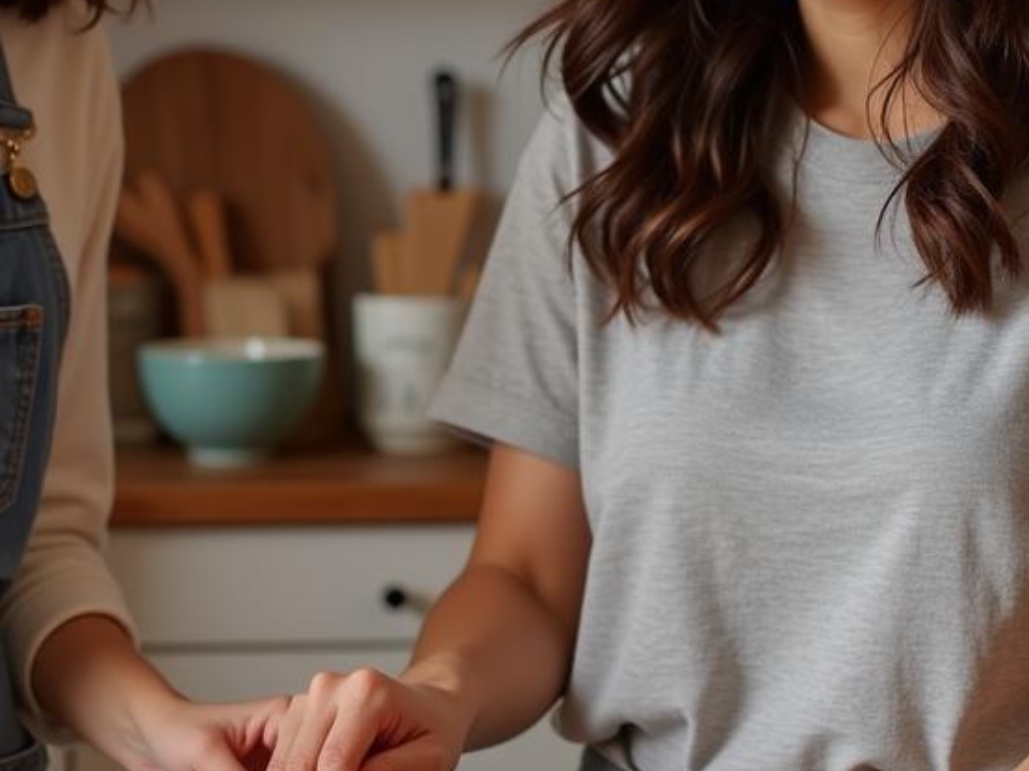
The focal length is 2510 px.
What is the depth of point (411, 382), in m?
3.328
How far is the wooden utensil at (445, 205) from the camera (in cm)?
348.0
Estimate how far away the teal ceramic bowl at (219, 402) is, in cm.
318.9
